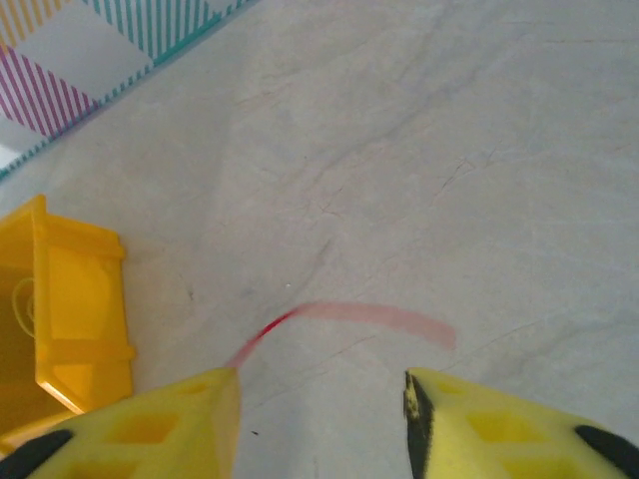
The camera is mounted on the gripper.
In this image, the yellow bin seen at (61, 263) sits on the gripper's left.
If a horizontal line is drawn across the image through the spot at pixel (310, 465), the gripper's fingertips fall above it.
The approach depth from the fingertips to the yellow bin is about 0.185 m.
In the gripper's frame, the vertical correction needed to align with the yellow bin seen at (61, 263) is 0.072 m down.
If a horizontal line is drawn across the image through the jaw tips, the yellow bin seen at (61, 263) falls above it.
